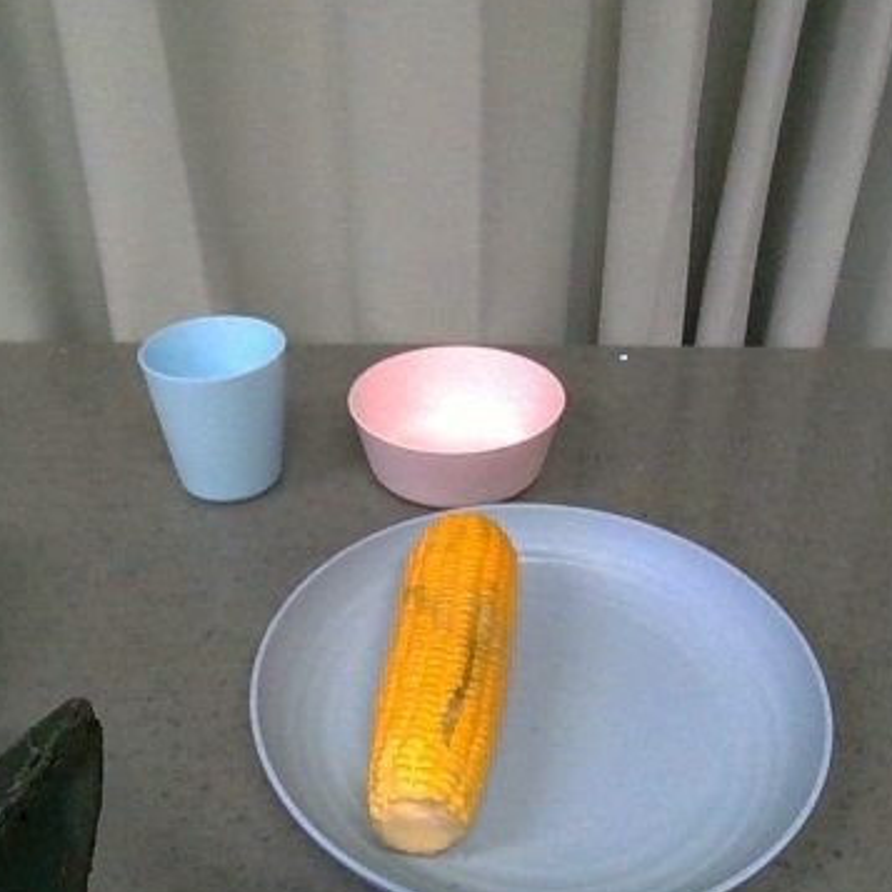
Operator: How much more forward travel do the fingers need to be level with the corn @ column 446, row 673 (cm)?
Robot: 21.0 cm.
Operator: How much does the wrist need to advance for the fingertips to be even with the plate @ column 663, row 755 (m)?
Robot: 0.213 m.
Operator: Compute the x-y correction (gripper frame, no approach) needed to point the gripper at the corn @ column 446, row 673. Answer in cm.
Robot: Left 0.2 cm / down 17.0 cm.
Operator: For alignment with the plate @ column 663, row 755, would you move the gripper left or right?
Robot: Right.
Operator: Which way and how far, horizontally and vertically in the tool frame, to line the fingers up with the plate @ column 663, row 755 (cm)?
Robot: Right 8.4 cm / down 21.4 cm.
